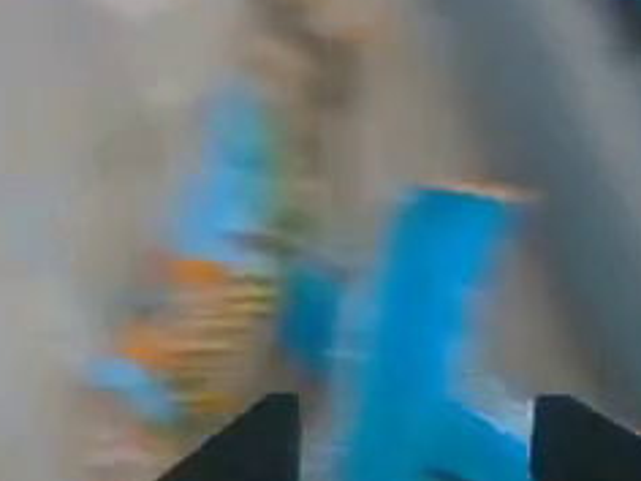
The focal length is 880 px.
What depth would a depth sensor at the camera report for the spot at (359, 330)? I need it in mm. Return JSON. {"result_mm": 215}
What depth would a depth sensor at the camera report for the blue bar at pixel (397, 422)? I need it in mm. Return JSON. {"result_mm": 209}
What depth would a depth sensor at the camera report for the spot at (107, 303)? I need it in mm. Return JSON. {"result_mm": 249}
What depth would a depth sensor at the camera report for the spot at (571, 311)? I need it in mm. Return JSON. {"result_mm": 267}
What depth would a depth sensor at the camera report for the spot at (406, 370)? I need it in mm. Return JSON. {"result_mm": 212}
